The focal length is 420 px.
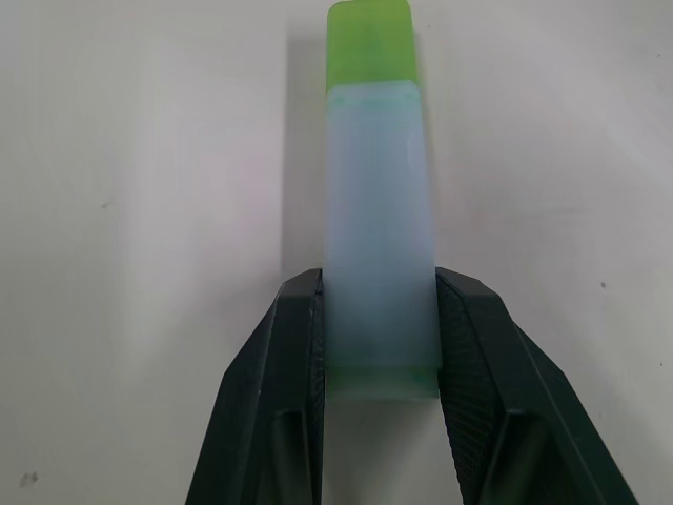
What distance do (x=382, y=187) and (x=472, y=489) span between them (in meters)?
0.059

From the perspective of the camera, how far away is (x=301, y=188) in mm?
117

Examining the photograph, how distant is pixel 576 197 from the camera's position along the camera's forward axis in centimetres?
11.4

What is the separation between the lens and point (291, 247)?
11.0cm

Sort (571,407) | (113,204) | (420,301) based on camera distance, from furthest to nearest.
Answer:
(113,204) → (420,301) → (571,407)

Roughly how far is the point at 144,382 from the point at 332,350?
4.8 cm

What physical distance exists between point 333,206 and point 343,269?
0.015 m

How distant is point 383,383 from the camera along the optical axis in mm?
79

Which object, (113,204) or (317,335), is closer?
(317,335)

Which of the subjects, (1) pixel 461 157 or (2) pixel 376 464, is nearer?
(2) pixel 376 464

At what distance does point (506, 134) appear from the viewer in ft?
0.399

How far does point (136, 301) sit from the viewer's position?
10.5 centimetres

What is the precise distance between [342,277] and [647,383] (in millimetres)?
76

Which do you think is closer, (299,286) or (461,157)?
(299,286)

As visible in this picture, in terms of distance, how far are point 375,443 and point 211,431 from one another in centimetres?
4.3

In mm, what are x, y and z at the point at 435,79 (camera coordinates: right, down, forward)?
(33, -54, 129)

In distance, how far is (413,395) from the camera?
79 mm

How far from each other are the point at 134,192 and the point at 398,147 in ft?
0.249

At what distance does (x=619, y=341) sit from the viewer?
0.325 ft

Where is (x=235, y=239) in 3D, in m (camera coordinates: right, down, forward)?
(-0.026, -0.003, 0.111)

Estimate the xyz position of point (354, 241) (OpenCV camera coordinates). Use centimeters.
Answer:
(0.5, -0.2, 8.7)

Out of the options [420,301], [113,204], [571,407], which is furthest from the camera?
[113,204]

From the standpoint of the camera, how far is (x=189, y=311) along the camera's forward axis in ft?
0.340
